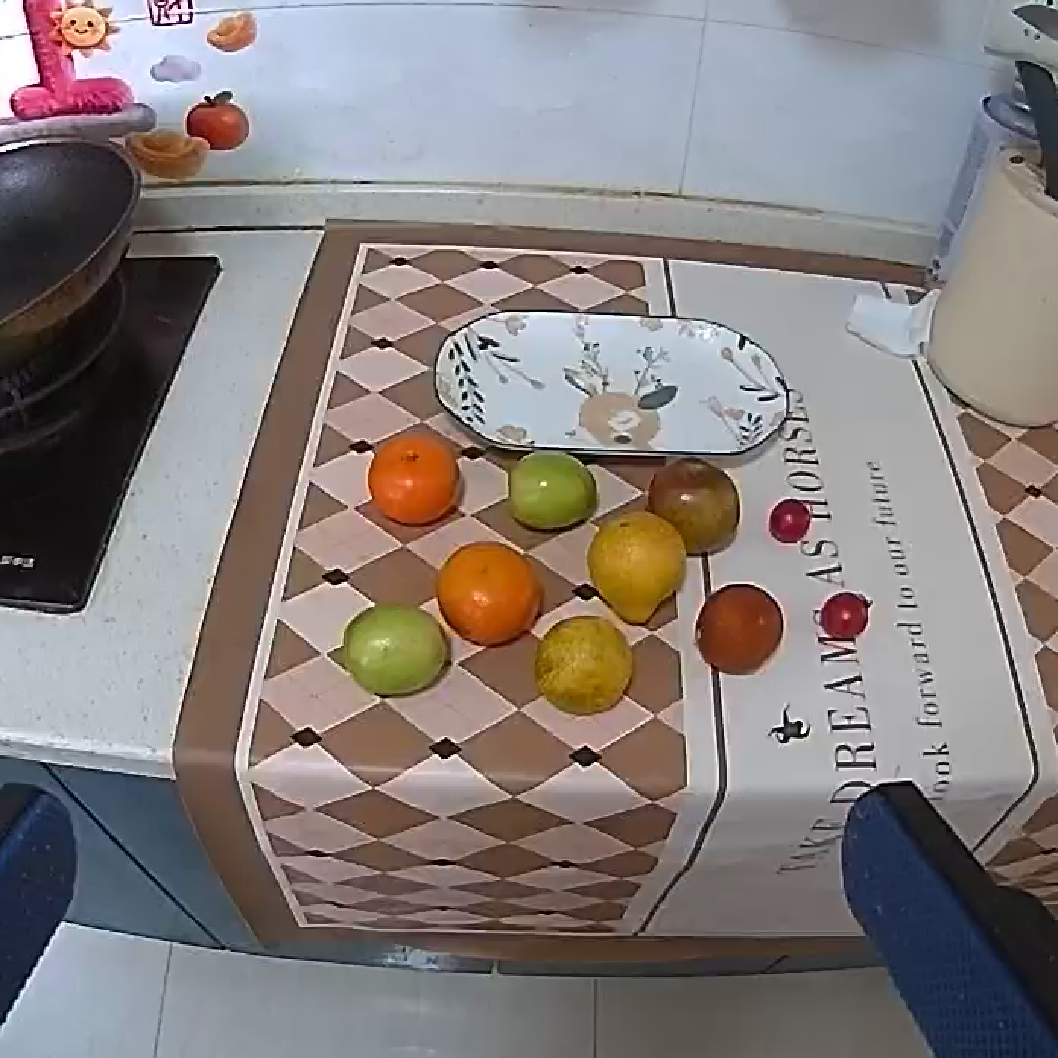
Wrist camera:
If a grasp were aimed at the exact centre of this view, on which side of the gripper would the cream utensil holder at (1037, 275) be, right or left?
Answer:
Right.
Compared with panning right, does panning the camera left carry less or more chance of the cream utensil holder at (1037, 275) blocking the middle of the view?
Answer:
Less.
